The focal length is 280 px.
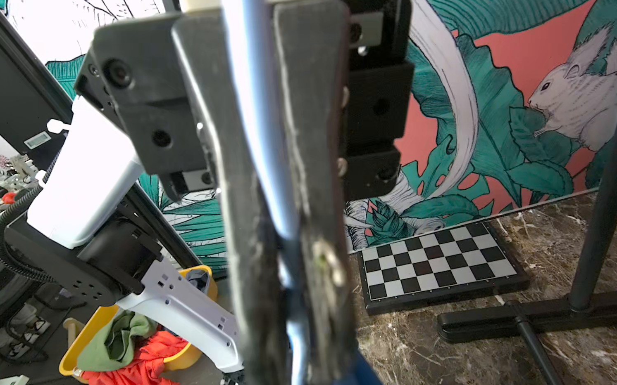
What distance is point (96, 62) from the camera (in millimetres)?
73

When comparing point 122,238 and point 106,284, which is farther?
point 122,238

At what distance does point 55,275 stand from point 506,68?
2.327 ft

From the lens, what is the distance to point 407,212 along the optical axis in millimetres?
684

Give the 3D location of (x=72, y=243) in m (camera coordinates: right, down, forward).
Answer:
(-0.232, 0.047, 0.258)

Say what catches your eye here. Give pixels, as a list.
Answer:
- wire [265, 122]

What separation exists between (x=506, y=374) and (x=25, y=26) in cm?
93.7

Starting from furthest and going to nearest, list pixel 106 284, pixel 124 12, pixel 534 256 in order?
pixel 534 256 → pixel 124 12 → pixel 106 284

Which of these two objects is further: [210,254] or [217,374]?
[210,254]

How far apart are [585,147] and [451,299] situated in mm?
407

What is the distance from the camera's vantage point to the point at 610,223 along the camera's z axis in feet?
1.08

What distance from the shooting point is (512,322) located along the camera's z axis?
44.5cm

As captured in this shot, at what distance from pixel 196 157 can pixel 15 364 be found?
3.04 metres

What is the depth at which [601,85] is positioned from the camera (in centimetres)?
53.3

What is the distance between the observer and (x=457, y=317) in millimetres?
466

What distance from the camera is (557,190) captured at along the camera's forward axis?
0.65m

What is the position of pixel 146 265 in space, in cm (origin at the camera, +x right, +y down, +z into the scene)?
(-19.5, 8.2, 31.9)

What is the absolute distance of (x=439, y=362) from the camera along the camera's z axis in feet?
1.50
